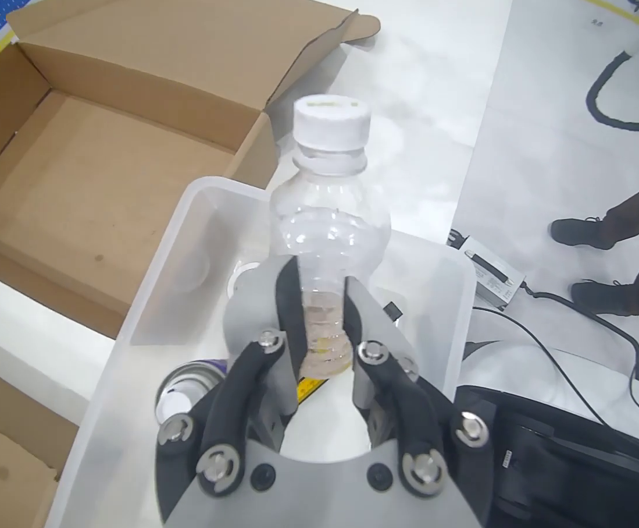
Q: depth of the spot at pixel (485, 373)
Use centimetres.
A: 62.1 cm.
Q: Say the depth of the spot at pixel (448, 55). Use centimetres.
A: Looks like 36.2 cm.
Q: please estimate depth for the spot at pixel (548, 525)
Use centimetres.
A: I'd say 53.0 cm.
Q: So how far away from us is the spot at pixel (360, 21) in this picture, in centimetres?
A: I'd say 36.4 cm.
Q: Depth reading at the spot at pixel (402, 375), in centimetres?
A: It's roughly 8.3 cm from the lens.
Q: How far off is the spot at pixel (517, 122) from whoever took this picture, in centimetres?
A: Its depth is about 118.9 cm.
